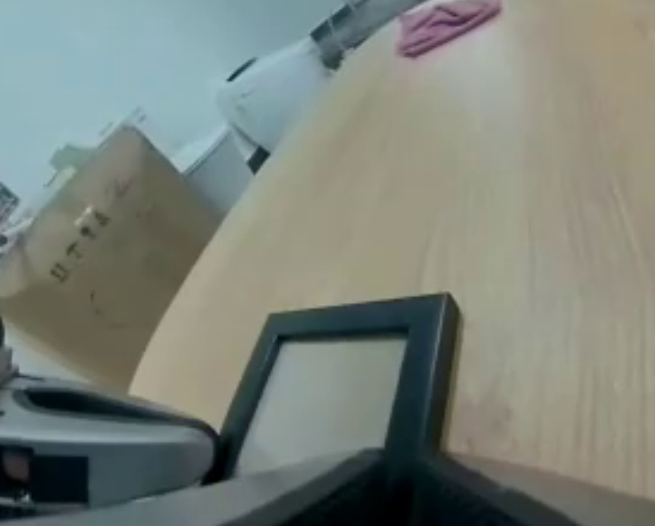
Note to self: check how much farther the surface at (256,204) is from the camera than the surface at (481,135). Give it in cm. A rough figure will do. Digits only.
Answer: 16
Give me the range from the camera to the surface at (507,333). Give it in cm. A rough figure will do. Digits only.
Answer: 13
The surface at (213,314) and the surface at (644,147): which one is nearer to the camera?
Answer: surface at (644,147)
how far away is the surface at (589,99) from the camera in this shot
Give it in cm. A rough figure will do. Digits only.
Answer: 18
